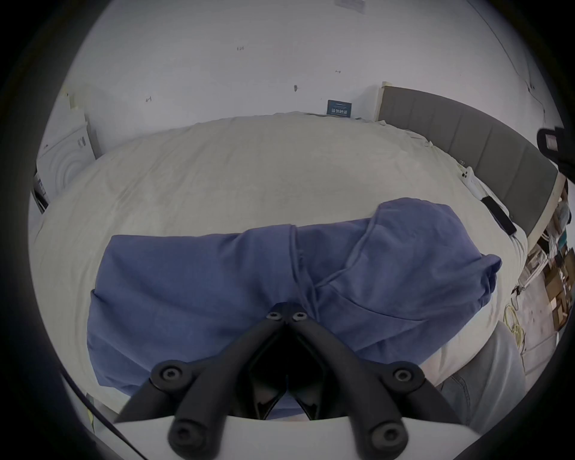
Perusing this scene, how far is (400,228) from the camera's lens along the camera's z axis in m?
0.140

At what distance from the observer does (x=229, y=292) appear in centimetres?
10.9

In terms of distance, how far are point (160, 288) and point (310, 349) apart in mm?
121

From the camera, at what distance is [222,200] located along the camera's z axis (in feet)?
0.699

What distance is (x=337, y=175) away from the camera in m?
0.276

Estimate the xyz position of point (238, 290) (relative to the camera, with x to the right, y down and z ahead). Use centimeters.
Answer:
(-3.5, 4.2, 11.0)

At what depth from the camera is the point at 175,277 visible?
0.110 metres

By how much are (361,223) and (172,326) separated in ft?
0.617

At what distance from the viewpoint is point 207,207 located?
7.99 inches

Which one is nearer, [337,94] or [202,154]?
[202,154]

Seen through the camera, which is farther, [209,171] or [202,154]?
[202,154]

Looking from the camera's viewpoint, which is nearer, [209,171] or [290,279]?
[290,279]

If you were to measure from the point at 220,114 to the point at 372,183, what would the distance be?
1.043m

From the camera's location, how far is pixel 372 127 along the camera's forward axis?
2.060 ft

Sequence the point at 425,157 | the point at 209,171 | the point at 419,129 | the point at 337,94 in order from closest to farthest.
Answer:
the point at 209,171 < the point at 425,157 < the point at 419,129 < the point at 337,94

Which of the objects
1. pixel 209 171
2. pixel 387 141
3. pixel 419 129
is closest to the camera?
pixel 209 171

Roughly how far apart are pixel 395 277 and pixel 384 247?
0.090 ft

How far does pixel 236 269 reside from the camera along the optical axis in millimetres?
115

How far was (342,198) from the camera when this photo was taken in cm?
23.0

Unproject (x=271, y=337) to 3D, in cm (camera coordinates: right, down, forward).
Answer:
(-0.8, 5.2, 7.2)

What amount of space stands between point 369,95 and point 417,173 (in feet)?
3.276

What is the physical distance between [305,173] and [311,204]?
84 millimetres

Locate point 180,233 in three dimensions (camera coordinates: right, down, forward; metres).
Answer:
(-0.124, 0.004, 0.171)
